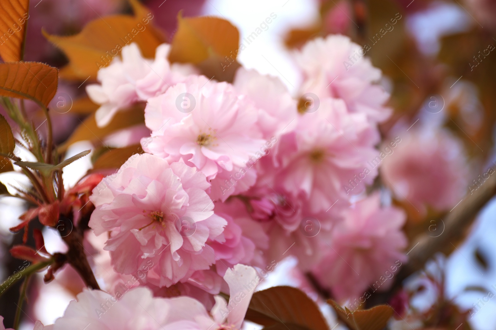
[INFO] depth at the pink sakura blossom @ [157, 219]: 215 mm
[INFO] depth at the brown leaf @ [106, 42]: 295 mm
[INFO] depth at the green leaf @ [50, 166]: 208 mm
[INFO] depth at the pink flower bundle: 231 mm
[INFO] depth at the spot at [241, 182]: 229 mm
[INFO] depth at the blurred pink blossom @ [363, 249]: 327 mm
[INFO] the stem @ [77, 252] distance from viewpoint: 226 mm
